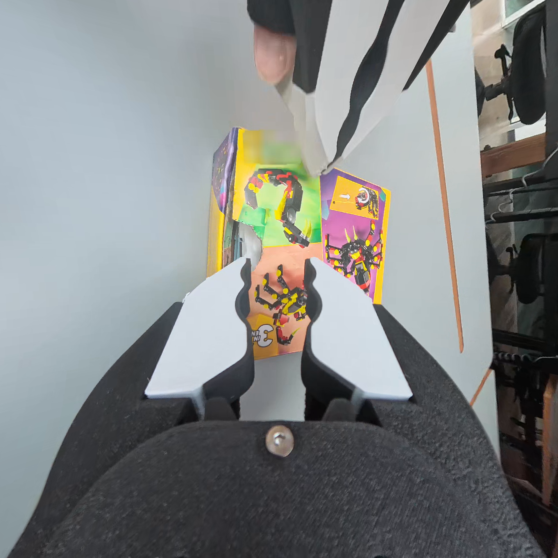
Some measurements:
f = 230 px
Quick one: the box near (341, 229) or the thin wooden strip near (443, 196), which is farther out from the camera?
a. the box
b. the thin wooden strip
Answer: b
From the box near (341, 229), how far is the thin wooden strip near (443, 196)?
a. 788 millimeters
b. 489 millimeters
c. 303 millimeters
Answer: c
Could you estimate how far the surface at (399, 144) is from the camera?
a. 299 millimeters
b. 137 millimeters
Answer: a
